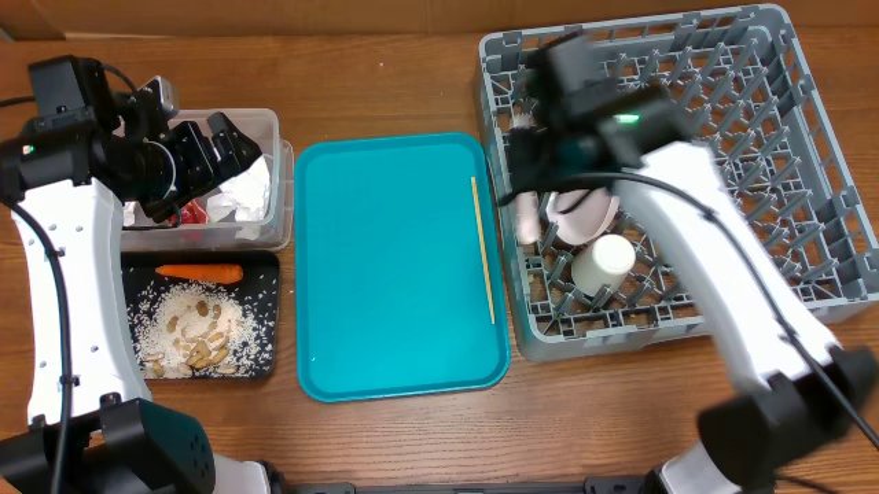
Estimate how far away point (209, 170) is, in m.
0.632
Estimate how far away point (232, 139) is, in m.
0.646
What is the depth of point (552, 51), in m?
0.537
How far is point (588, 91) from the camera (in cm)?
54.2
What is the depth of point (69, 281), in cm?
43.3
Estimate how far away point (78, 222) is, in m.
0.452
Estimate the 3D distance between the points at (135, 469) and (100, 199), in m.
0.198
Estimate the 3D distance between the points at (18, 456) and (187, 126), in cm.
35.2
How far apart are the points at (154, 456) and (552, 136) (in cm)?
43.6
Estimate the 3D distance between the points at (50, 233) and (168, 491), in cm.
20.1
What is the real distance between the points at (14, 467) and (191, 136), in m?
0.351
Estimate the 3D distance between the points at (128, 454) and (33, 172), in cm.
22.5
